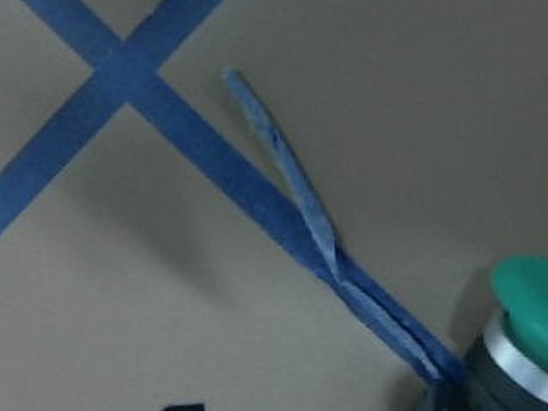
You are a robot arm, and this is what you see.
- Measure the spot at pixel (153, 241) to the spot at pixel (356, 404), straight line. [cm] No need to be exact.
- 6 centimeters.
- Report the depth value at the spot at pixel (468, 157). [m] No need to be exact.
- 0.19 meters.
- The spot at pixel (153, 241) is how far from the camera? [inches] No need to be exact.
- 8 inches.
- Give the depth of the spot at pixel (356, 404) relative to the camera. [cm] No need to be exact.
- 21 centimeters.
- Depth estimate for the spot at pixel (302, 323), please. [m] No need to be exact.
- 0.21 meters.
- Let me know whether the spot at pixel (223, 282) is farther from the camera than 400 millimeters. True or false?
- False.
